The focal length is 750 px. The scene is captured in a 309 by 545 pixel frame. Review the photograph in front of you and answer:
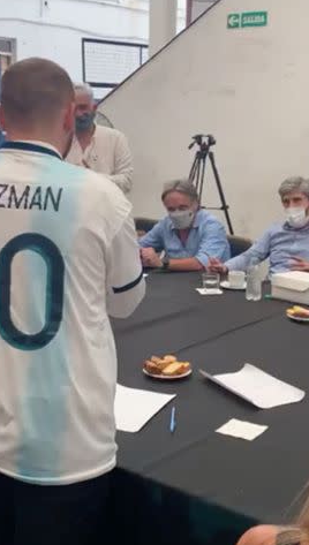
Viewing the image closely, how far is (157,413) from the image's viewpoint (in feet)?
6.27

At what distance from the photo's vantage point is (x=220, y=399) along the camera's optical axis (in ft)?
6.59

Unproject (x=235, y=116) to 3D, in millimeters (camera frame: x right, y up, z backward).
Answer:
(619, 1186, -5674)

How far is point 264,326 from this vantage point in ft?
8.95

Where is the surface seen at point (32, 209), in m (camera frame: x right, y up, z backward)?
(-0.24, 0.12, -1.45)

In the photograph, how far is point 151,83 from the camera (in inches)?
241

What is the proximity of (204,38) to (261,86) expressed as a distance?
25.9 inches

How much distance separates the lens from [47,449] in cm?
146

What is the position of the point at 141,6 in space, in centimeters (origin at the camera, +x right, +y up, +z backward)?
(-21, 416, -1157)

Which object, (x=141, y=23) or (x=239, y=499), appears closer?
(x=239, y=499)

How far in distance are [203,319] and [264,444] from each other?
1.09m

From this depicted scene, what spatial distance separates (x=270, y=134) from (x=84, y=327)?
4293 millimetres

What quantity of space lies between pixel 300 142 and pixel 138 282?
4.00 m

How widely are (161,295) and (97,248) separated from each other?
173 centimetres

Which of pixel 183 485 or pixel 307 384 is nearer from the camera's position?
pixel 183 485

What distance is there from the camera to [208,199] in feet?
19.5

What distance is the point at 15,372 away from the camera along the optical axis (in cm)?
146

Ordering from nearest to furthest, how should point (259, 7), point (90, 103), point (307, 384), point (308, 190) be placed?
point (307, 384)
point (308, 190)
point (90, 103)
point (259, 7)

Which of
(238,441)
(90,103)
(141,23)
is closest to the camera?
(238,441)

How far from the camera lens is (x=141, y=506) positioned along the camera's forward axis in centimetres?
157

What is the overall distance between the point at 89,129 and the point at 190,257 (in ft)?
3.74

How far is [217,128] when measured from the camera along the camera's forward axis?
5.79 metres
